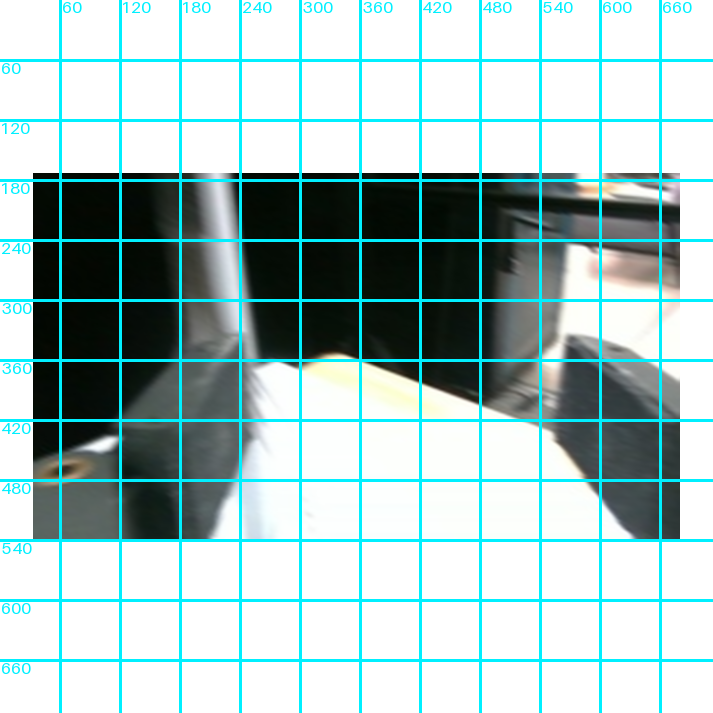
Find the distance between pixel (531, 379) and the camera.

1.93 meters

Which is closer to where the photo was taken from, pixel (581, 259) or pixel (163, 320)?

pixel (163, 320)

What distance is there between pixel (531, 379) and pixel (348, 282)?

0.89 meters

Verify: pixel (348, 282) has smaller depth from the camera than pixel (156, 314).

no

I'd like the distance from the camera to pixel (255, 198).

1.32 meters

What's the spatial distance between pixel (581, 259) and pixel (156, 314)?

3.07 meters

